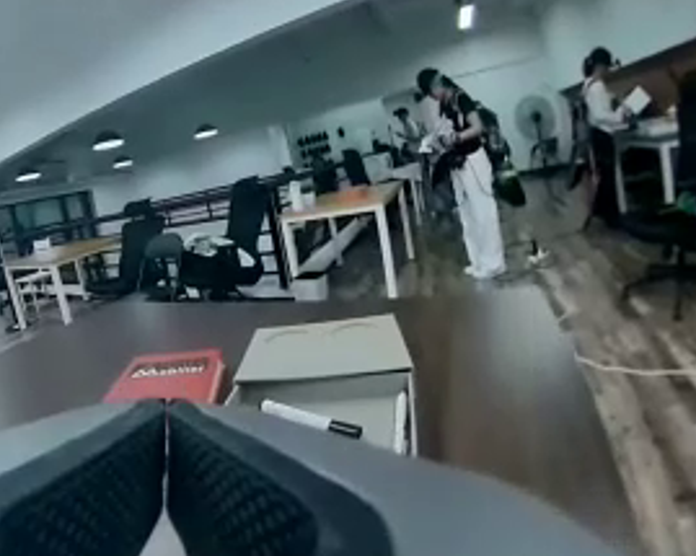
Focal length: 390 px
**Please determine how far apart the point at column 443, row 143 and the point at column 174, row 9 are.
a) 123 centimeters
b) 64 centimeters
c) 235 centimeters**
c

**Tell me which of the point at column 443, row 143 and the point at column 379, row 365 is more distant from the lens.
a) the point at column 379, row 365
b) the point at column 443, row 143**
b

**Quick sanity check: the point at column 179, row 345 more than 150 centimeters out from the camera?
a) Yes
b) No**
b

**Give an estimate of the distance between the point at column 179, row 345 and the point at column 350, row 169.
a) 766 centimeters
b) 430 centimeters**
b

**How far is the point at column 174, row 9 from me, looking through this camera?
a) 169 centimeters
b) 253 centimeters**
b

